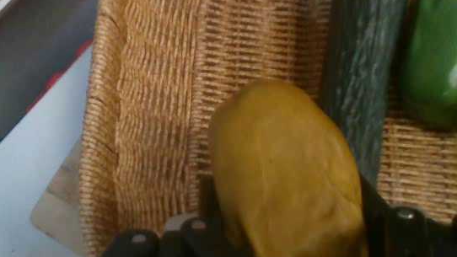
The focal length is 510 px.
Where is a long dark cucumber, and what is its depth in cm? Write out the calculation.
Position in the image: (368, 41)
Edges: (328, 37), (394, 49)
Size in the image = √((394 - 328)² + (49 - 37)²) = 67 px
Actual size ≈ 3.3 cm
Distance from the camera = focal length × actual size / size in the image = 510 × 3.3 / 67 = 25.1 cm
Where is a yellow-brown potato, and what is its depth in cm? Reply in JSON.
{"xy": [288, 184], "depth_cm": 15.0}
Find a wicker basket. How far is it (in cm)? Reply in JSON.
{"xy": [144, 99], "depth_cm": 30.2}
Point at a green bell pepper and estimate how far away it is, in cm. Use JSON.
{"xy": [431, 48], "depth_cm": 25.5}
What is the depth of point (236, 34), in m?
0.317
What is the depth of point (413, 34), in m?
0.261
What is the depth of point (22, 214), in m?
0.305
